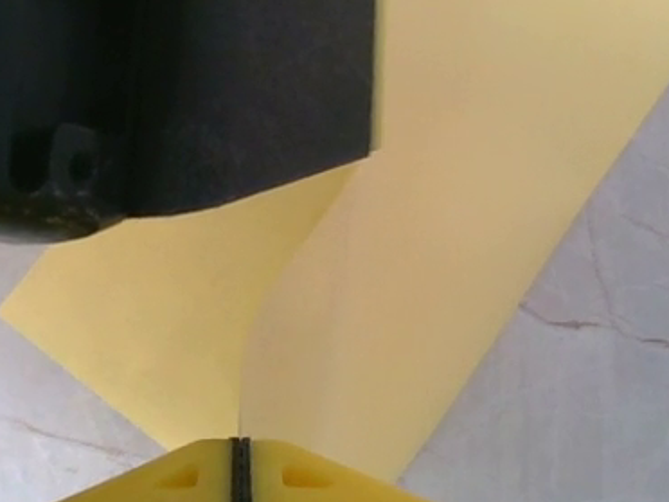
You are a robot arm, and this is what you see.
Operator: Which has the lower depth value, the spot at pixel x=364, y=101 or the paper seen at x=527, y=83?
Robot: the spot at pixel x=364, y=101
